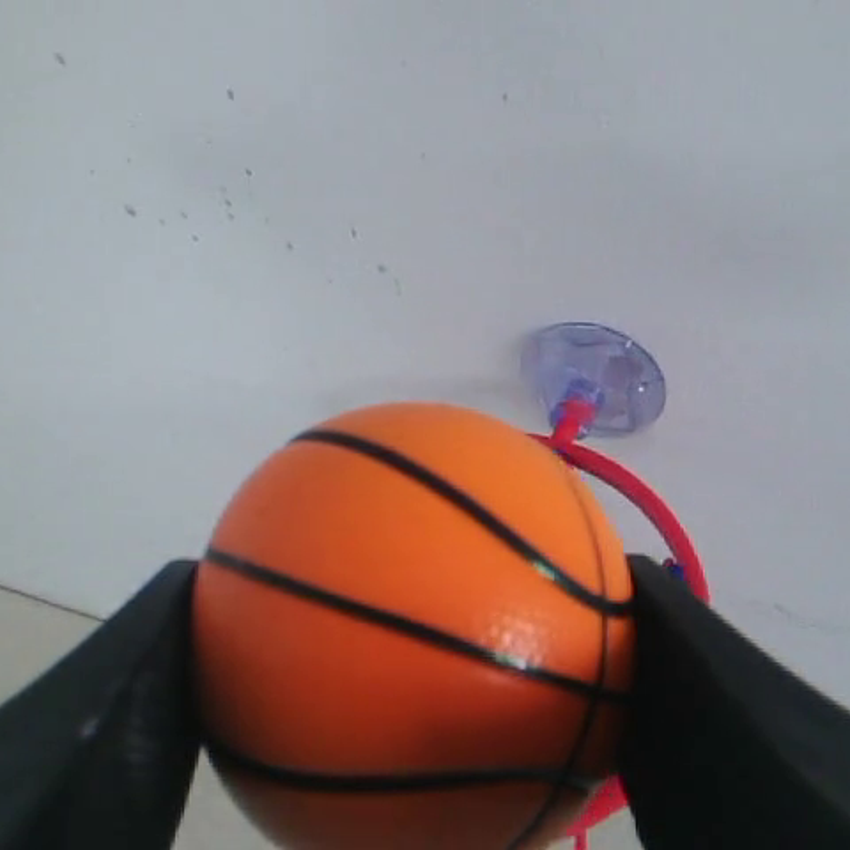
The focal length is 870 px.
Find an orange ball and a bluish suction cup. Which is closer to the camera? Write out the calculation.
Orange ball: pixel (417, 633), depth ≈ 8.8 cm
Bluish suction cup: pixel (585, 362), depth ≈ 22.5 cm
Depths: 8.8 < 22.5
Answer: orange ball
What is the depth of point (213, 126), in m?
0.233
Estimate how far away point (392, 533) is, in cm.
9.1
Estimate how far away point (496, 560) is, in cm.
9.1
